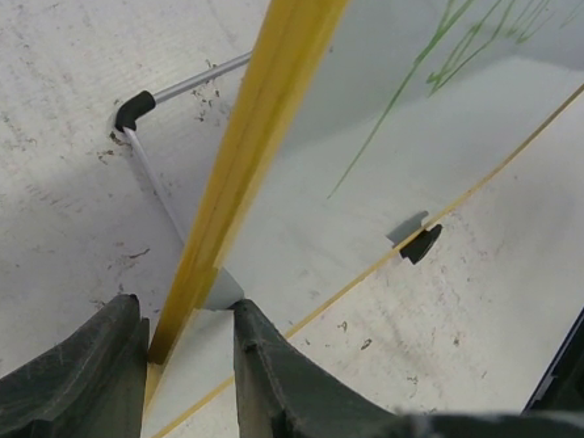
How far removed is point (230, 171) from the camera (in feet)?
0.288

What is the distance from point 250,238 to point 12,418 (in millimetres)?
63

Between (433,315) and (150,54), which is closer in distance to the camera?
(150,54)

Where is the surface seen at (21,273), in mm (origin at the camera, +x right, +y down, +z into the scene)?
(-124, 25, 245)

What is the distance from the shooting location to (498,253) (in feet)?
1.652

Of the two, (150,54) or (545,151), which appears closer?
(150,54)

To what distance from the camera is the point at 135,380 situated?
120 millimetres

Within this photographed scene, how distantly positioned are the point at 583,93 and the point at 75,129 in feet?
1.836

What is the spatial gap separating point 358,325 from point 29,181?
0.765 ft

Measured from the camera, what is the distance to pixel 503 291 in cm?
50.3

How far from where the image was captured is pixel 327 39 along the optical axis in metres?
0.076

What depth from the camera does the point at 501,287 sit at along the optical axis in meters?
0.501

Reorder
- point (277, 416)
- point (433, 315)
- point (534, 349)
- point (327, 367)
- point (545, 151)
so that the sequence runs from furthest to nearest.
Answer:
point (545, 151), point (534, 349), point (433, 315), point (327, 367), point (277, 416)

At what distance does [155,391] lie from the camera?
160 mm

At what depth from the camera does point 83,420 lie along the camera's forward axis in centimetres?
7.4

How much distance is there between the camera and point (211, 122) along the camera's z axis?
0.328m

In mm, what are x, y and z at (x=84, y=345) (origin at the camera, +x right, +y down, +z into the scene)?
(-38, 23, 100)

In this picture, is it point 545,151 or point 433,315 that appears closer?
point 433,315

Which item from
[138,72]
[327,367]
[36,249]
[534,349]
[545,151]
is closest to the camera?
[36,249]

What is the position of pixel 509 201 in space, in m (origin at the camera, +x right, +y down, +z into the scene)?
(0.185, -0.015, 0.525)

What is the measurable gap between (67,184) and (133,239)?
4.3 centimetres

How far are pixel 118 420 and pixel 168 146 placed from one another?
0.222 m

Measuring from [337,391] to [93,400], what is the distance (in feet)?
0.120
